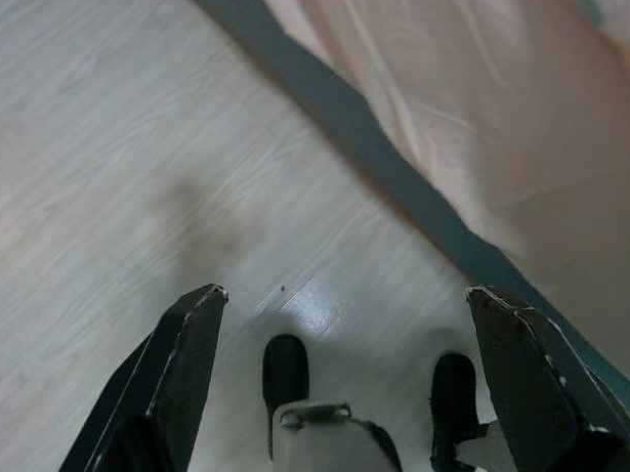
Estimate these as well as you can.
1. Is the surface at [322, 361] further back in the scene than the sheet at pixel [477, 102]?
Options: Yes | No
Yes
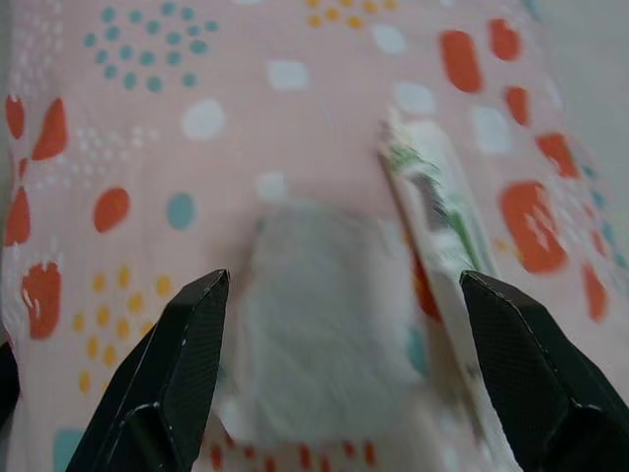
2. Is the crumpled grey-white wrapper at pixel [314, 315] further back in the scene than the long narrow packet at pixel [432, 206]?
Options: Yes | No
No
